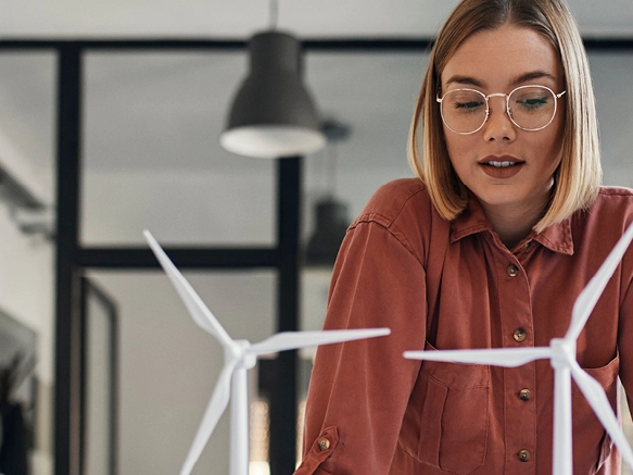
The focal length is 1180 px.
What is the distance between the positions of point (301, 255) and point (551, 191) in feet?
14.5

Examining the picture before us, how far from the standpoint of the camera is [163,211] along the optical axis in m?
5.79

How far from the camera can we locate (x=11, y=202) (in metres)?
5.74

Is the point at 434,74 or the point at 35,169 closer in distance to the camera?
the point at 434,74

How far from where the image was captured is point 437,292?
51.5 inches

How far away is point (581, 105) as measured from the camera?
126 cm

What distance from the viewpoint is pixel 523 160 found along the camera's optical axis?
1.26 metres

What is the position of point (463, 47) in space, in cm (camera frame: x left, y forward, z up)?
(-16, 129, 21)

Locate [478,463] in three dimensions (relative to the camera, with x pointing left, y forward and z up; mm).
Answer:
(-175, 1288, -245)

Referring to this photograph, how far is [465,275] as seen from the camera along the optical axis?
1.32 m

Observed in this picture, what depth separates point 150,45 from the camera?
5.83 meters

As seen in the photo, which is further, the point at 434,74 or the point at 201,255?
the point at 201,255

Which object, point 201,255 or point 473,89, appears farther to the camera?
point 201,255

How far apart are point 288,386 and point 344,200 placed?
931 mm

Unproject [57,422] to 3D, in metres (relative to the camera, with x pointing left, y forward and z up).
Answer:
(1.26, 5.74, -0.90)

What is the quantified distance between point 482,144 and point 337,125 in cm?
452

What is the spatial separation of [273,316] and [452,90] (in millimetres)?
4435

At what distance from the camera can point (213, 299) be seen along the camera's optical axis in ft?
18.7

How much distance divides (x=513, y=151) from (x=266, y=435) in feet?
14.7

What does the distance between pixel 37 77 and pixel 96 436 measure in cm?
179

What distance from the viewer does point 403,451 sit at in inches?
52.3
